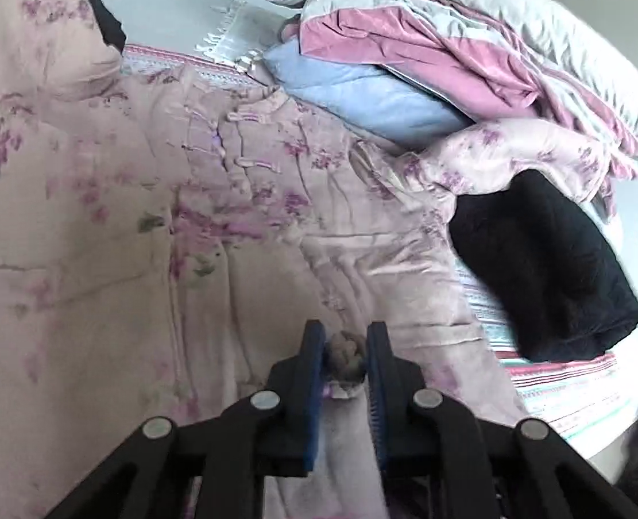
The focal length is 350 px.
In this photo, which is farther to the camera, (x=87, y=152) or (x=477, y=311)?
(x=477, y=311)

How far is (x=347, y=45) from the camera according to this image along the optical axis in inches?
19.87

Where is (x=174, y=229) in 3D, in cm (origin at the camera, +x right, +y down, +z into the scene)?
(-13.5, -2.7, 30.8)

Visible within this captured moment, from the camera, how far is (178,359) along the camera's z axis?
0.244 metres

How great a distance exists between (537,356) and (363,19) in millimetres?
591

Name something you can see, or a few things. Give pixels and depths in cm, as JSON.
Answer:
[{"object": "pink flowered coat", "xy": [89, 250], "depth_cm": 25.1}, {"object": "black garment", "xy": [542, 273], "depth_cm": 46.1}, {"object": "pink floral coat", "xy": [140, 250], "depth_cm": 27.8}]

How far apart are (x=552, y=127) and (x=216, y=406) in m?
0.638

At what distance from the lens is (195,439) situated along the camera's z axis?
0.068 meters

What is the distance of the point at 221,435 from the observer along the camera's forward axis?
67 millimetres

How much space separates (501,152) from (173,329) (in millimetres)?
541

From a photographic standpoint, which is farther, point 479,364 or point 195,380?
point 479,364

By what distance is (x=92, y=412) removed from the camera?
18.5 cm

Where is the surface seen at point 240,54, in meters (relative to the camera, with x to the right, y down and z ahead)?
(-0.205, -0.503, 0.753)

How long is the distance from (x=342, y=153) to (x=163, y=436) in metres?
0.512

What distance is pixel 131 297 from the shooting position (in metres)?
0.253

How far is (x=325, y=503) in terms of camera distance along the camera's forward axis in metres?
0.206

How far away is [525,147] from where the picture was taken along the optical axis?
0.507 meters

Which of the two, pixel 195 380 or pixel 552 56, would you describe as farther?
pixel 552 56
